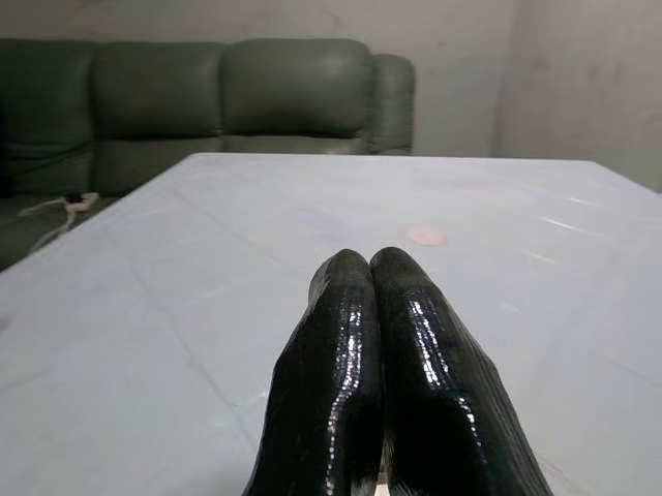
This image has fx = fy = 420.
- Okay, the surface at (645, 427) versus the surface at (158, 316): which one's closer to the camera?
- the surface at (645, 427)
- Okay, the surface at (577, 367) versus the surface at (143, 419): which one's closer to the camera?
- the surface at (143, 419)
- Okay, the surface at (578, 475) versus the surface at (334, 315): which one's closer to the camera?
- the surface at (334, 315)
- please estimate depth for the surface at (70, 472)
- approx. 19.0 centimeters
